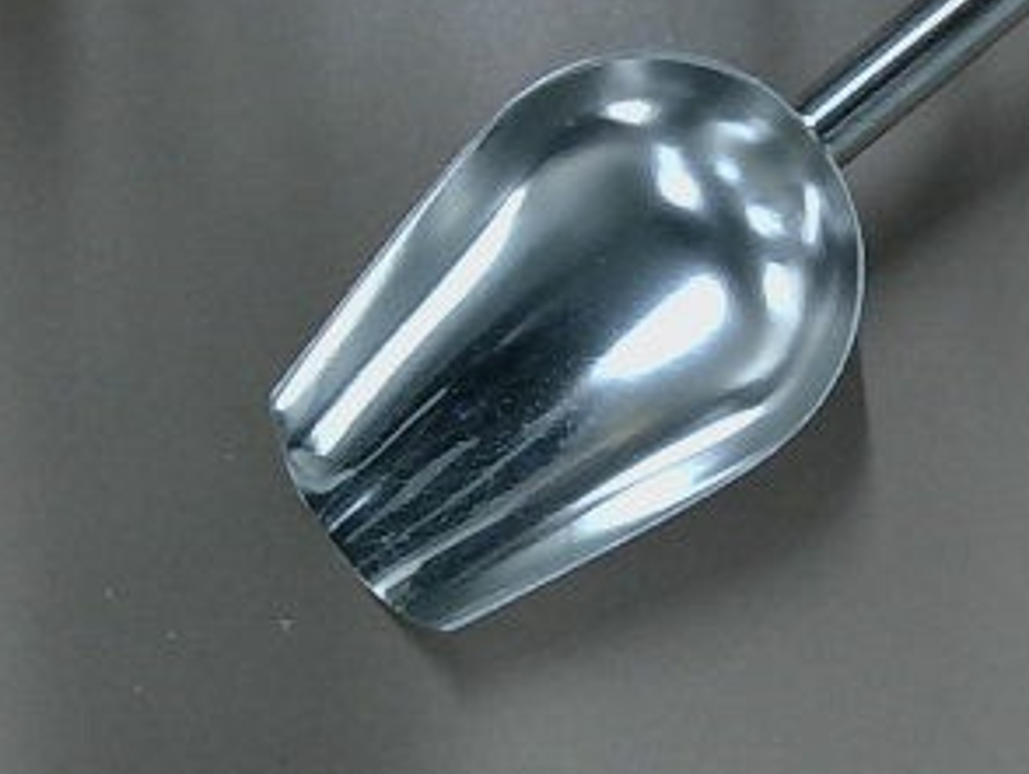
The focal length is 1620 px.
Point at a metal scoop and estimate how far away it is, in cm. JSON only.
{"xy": [607, 313], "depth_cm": 36.1}
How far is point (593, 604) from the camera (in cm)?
37.9
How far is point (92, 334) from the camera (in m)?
0.391
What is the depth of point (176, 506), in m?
0.386
